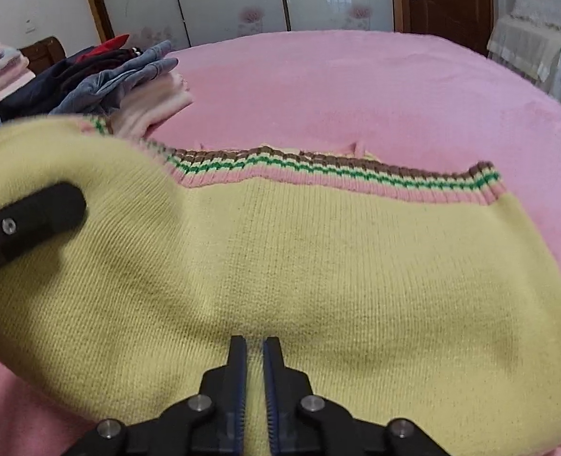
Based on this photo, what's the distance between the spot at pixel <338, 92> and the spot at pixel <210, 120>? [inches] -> 6.4
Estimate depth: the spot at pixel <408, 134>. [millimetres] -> 244
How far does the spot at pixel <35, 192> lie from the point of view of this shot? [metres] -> 0.076
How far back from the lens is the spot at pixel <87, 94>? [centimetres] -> 21.9
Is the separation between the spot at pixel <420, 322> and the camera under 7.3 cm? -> nope
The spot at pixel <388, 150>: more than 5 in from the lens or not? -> yep
